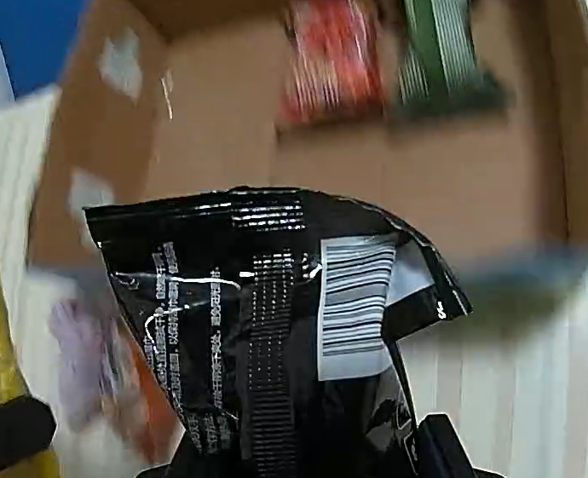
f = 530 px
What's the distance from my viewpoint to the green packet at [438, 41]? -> approximately 32.6 cm
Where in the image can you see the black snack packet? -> [289, 360]
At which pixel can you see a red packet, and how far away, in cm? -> [331, 57], 34.6 cm
